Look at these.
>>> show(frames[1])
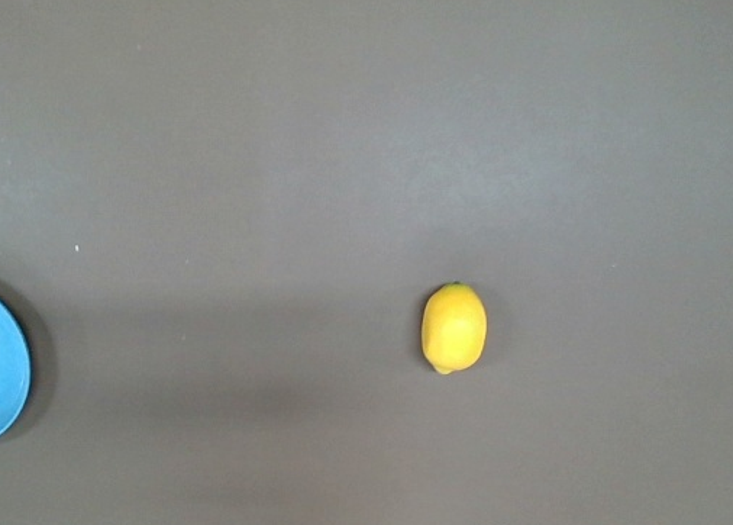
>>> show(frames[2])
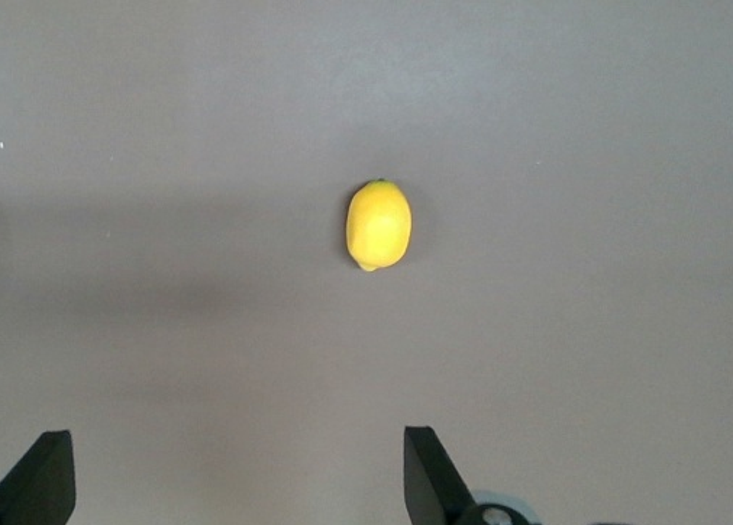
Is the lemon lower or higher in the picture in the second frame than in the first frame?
higher
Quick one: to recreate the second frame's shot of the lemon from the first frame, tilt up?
no
